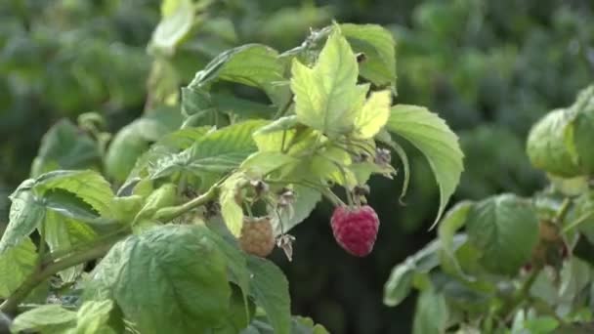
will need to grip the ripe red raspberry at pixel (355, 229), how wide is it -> Roughly 2.0cm.
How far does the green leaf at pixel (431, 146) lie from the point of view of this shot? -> Roughly 98.9cm.
